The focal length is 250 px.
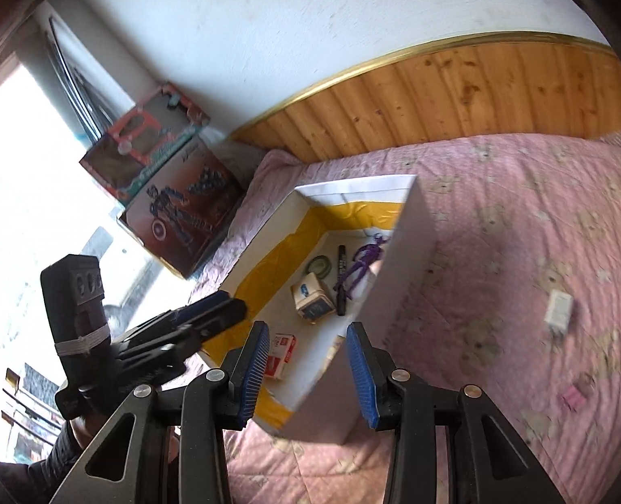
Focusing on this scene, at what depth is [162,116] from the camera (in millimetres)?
725

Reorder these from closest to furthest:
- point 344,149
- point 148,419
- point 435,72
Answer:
point 148,419
point 435,72
point 344,149

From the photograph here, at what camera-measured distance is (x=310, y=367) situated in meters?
0.32

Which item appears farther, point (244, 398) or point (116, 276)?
point (116, 276)

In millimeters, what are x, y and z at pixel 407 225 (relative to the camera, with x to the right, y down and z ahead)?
(102, -28, 247)

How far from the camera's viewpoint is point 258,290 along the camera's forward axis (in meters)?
0.39

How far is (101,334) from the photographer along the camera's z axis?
136 mm

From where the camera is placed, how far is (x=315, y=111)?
2.004 feet

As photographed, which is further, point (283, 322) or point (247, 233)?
point (247, 233)

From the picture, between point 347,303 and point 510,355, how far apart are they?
0.24m

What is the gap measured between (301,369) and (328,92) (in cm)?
61.4

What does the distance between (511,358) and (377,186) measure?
0.27 m

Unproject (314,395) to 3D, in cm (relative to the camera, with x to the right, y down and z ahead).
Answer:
(0.3, 10.9, 16.8)

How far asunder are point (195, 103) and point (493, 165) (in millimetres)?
1002

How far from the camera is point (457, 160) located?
41.6 cm

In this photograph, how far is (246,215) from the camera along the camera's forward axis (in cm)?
77.7

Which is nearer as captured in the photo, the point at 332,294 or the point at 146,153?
the point at 332,294

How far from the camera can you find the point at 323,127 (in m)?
0.65

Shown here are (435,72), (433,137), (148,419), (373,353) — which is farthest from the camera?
(433,137)

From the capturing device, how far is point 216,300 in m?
0.21

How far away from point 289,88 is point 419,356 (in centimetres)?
69.1

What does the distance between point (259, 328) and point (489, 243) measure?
31.9 cm

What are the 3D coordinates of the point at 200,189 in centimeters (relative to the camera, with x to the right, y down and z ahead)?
(-40.7, -23.7, 84.2)
